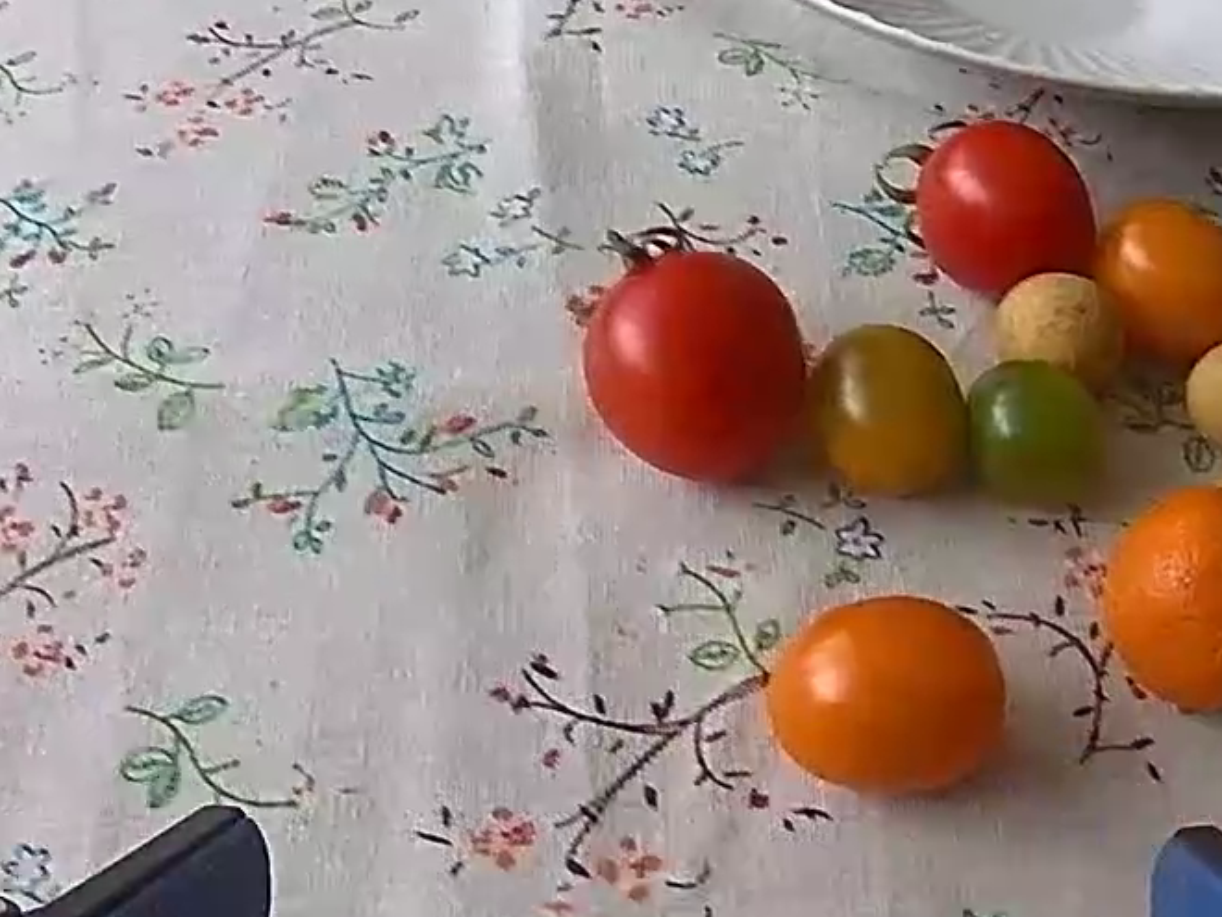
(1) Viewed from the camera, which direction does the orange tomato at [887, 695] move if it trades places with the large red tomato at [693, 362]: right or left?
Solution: Left.
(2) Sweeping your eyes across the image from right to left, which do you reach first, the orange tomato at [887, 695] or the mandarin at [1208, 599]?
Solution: The mandarin.
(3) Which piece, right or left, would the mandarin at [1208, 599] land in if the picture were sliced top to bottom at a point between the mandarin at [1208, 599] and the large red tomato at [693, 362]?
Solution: Right.
